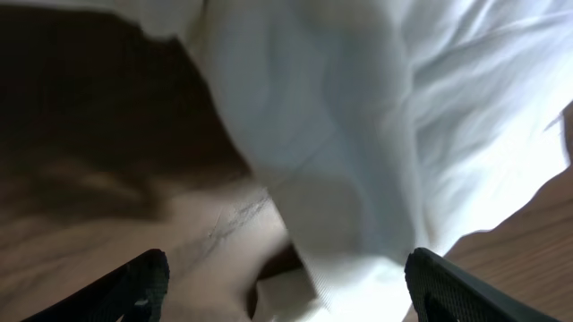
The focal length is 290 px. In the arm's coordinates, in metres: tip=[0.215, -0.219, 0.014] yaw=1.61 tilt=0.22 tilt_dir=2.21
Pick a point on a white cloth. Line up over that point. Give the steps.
White cloth: at (390, 99)
Where the gripper would land: (274, 223)
Error right in the image ≈ 0.041 m
Error up in the image ≈ 0.050 m
Image right, in the arm's axes = (cos(yaw), sin(yaw)) = (cos(1.61), sin(1.61)) = (-0.039, 0.999)
Image up, in the arm's axes = (-sin(yaw), cos(yaw)) = (-0.999, -0.039)
Move = error right × image right + error up × image up = 0.041 × (-0.039, 0.999) + 0.050 × (-0.999, -0.039) = (-0.052, 0.039) m
New position = tip + move = (0.215, -0.219) + (-0.052, 0.039) = (0.163, -0.180) m
Length of the move = √((-0.052)² + 0.039²) = 0.065 m
Lined up before the move (within 0.02 m)? 0.065 ≥ 0.02, so no
